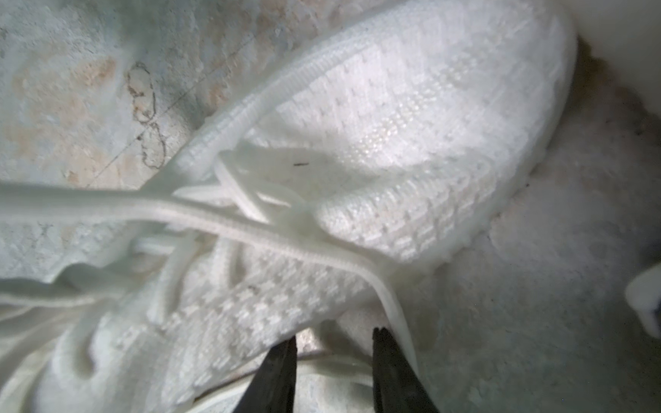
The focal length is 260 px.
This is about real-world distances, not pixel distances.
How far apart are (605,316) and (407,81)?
0.10m

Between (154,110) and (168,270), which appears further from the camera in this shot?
(154,110)

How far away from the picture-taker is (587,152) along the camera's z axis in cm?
8.6

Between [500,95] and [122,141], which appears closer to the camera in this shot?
[500,95]

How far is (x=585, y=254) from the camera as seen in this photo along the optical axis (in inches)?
3.41

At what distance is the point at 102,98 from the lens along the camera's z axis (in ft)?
0.48

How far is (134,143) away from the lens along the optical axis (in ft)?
0.46

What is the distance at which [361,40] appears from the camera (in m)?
0.07

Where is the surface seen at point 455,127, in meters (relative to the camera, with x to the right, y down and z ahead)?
(0.033, -0.020, 0.067)

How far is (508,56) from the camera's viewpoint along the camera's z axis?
0.06 meters

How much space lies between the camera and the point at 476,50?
6.6cm

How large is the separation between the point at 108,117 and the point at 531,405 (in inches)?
9.17

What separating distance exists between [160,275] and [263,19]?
0.377 ft

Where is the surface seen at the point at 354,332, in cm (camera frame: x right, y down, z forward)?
(1.0, 4.8, 10.6)

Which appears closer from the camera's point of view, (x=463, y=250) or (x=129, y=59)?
(x=463, y=250)

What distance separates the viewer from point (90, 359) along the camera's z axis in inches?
2.42
